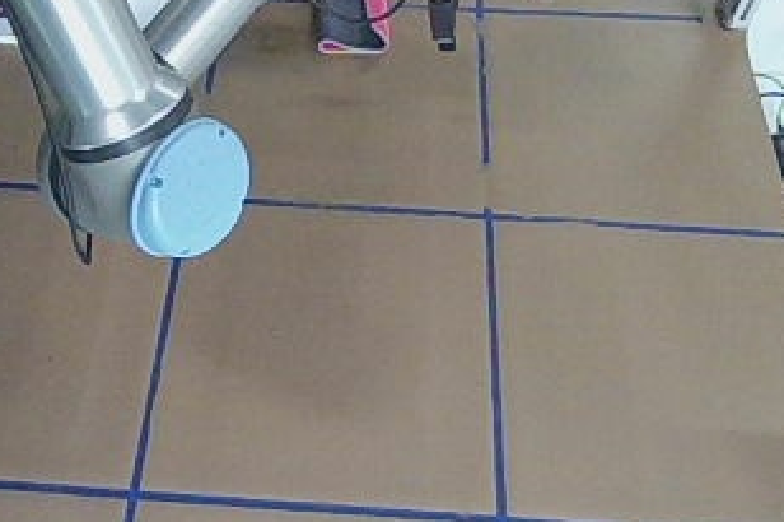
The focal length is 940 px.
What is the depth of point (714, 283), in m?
1.181
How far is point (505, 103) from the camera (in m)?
1.355
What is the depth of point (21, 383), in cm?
110.0
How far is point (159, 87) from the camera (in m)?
0.745
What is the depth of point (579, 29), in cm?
145.1
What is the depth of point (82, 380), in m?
1.101
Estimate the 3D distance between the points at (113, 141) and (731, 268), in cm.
83.9
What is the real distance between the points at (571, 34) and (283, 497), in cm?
84.5
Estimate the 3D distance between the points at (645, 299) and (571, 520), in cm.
30.8
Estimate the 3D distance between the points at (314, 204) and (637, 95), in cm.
51.0
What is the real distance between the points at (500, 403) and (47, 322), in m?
0.551
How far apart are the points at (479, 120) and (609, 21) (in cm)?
30.1
